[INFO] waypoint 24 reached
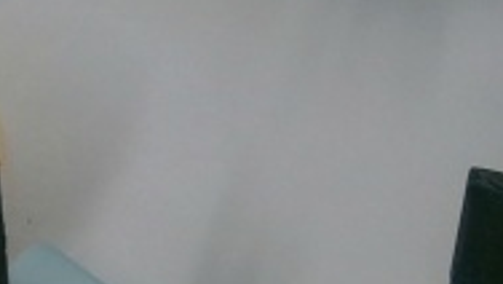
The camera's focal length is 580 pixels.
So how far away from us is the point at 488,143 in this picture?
It's about 253 mm away.
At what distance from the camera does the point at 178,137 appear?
It's 236 mm away.
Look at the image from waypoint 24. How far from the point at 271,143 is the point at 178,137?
Around 38 mm, point to point.
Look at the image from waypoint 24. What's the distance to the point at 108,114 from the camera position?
Looks like 239 mm.
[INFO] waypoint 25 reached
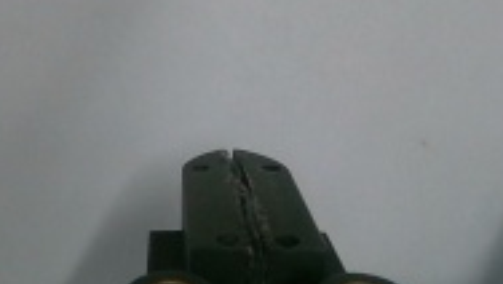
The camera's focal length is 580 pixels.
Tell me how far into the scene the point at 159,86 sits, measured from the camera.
The depth is 129 mm.
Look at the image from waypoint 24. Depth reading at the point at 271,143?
About 239 mm.
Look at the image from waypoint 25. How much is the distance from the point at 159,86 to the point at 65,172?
~28 mm
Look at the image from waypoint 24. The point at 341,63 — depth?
271 mm or so.
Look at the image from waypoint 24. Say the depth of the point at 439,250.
220 mm, roughly.
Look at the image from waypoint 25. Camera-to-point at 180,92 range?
I'd estimate 129 mm.
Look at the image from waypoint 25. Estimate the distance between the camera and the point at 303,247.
Estimated at 76 mm.
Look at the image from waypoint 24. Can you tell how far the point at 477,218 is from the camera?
The depth is 96 mm.
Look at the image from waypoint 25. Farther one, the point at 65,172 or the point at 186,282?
The point at 65,172, it's more distant.
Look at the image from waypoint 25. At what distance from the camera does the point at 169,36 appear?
The point at 169,36 sits about 134 mm away.
